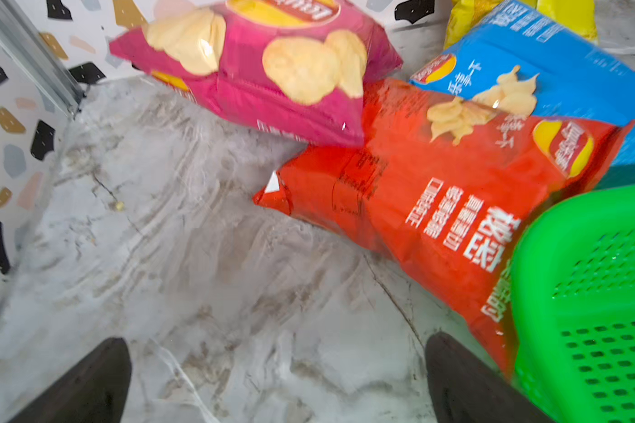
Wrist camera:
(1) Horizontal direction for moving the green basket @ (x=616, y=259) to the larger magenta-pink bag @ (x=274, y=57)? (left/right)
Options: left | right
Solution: left
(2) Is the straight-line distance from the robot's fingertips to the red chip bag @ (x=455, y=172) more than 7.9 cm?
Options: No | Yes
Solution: Yes
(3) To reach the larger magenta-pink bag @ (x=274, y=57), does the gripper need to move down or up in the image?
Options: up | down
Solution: up
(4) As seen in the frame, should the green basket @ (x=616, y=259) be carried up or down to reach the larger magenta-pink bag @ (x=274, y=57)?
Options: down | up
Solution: up
